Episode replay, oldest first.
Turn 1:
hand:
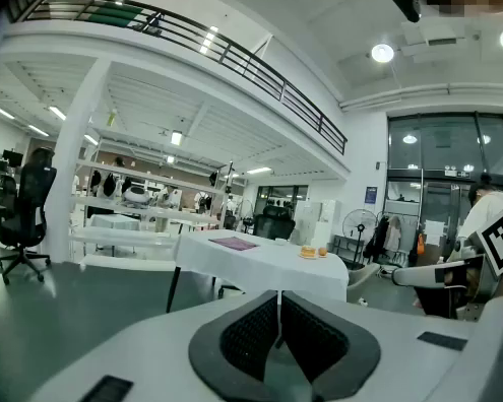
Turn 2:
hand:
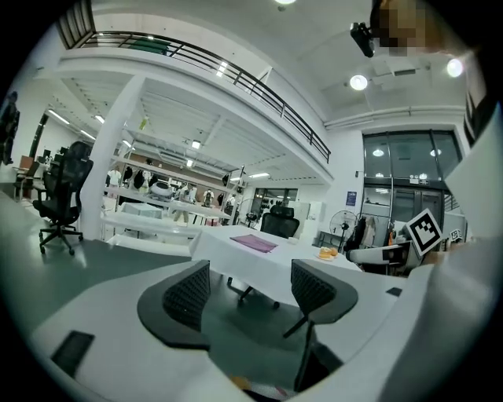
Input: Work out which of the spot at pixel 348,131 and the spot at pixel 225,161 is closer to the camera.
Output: spot at pixel 225,161
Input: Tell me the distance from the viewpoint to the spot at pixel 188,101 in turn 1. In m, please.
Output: 2.58
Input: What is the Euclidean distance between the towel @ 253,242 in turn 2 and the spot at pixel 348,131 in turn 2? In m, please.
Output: 5.70
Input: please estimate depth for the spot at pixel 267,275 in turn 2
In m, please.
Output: 0.57
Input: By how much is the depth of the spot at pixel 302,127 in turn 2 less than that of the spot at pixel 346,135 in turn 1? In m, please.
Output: 1.35
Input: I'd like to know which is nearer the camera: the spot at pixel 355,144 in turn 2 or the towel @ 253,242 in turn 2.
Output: towel @ 253,242 in turn 2
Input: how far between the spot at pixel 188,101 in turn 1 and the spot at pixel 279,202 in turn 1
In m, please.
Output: 4.45
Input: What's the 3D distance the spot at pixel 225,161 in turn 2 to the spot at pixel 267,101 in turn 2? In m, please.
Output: 1.92
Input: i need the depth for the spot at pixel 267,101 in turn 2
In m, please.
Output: 2.30
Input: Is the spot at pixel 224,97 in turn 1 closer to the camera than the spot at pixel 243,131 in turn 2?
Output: yes
